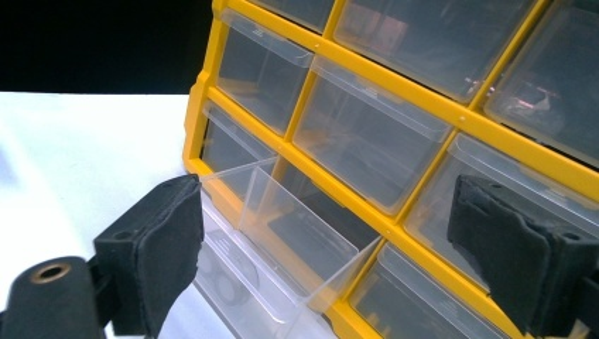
<question>depth of point (493, 71)</question>
<answer>17.8 cm</answer>
<question>depth from camera for point (235, 92)</question>
<answer>32.2 cm</answer>
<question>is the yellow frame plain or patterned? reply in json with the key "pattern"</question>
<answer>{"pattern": "plain"}</answer>
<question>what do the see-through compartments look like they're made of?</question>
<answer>they look like they're made of clear plastic.</answer>
<question>Is it more than 11 cm from the camera to point (298, 54)? Yes or no?</question>
<answer>yes</answer>
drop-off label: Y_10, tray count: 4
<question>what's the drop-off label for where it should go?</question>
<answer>Y_10</answer>
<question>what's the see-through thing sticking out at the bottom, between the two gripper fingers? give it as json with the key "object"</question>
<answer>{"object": "open clear drawer"}</answer>
